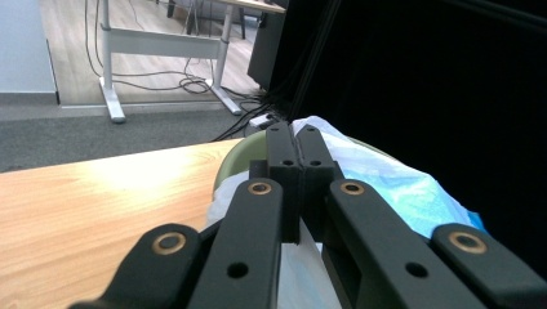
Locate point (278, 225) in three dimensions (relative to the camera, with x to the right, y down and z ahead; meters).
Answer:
(0.001, 0.016, 0.064)

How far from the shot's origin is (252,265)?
0.053 m

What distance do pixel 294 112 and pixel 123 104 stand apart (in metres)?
1.046

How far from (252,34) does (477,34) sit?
3.079m

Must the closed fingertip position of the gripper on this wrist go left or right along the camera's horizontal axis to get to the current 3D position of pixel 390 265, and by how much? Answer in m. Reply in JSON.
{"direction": "right", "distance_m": 0.017}

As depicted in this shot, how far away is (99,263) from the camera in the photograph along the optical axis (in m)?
0.318

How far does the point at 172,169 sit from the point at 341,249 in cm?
44.0

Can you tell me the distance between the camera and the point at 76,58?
1.947 m

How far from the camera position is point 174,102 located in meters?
1.886

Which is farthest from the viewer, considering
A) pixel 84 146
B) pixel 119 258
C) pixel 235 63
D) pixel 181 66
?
pixel 235 63

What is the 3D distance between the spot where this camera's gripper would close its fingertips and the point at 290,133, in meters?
0.009

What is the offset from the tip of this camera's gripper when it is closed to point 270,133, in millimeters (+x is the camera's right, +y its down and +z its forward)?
(-6, -4, 5)

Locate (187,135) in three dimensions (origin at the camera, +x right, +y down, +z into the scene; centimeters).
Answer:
(-49.8, -10.9, 162.8)

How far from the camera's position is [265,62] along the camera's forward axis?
2010 mm

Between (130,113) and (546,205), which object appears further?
(130,113)

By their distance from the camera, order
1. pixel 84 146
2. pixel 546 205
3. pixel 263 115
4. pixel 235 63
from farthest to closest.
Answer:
pixel 235 63 → pixel 263 115 → pixel 84 146 → pixel 546 205

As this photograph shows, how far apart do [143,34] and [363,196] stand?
192.1 cm

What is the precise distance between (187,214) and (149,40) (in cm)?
163.6

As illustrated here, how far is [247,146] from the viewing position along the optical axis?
0.792 ft

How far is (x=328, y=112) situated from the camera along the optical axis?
1781 millimetres

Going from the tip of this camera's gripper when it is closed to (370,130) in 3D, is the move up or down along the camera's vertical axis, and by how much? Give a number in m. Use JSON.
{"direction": "up", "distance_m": 0.124}

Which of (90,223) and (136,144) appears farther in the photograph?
(136,144)

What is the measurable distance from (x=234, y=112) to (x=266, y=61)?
0.435m

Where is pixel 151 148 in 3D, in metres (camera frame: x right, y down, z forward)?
(-0.629, -0.030, 1.443)

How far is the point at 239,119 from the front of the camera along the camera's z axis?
1957 millimetres

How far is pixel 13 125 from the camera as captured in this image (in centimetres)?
129.9

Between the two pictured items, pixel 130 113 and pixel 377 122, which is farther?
pixel 130 113
